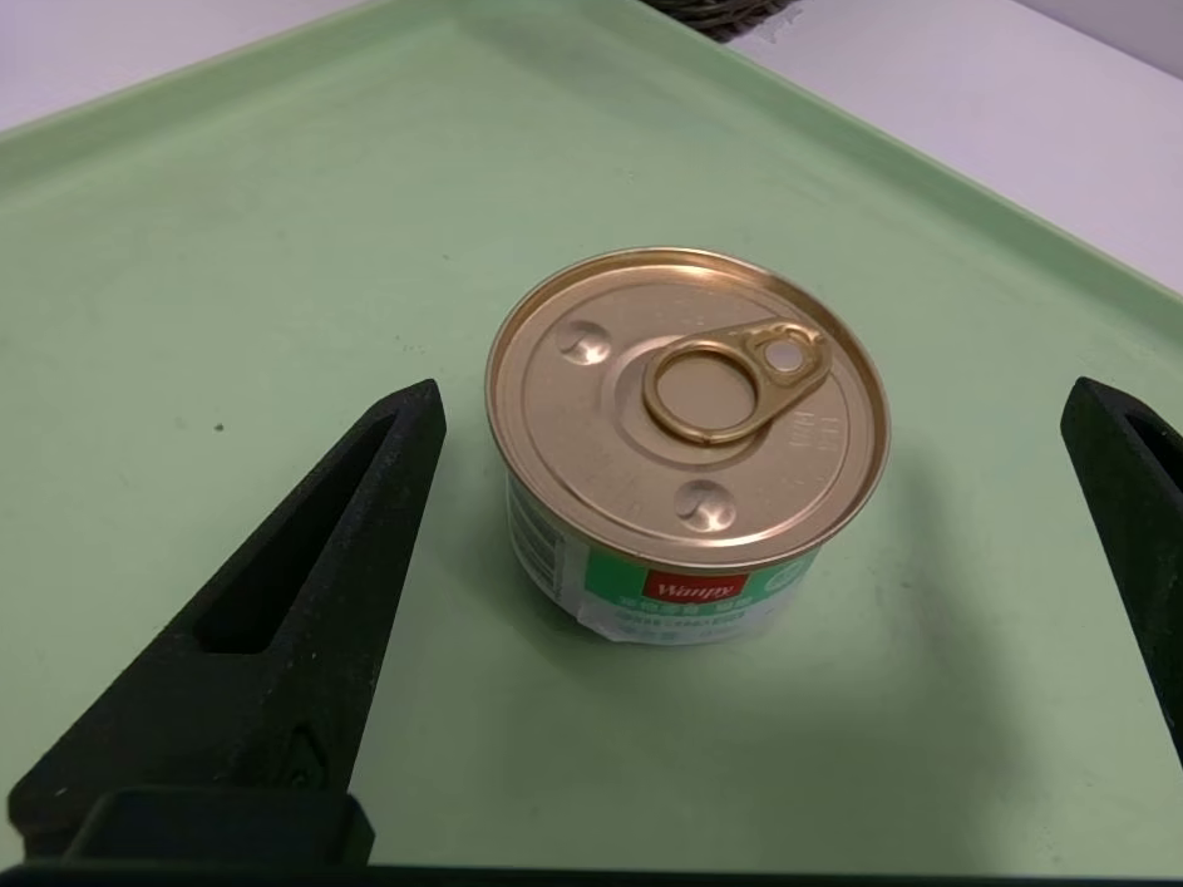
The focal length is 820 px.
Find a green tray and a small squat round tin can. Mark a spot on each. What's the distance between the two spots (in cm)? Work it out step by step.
Green tray: pixel (186, 267), depth: about 17.9 cm
Small squat round tin can: pixel (688, 395), depth: about 13.3 cm
Difference in the image plane: about 11.5 cm
Depth difference = 17.9 - 13.3 = 4.6 cm
Total distance = sqrt(difference in the image plane^2 + depth difference^2) = sqrt(11.5^2 + 4.6^2) = 12.4 cm
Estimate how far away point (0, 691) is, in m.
0.123
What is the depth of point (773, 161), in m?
0.237
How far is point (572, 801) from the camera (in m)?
0.126
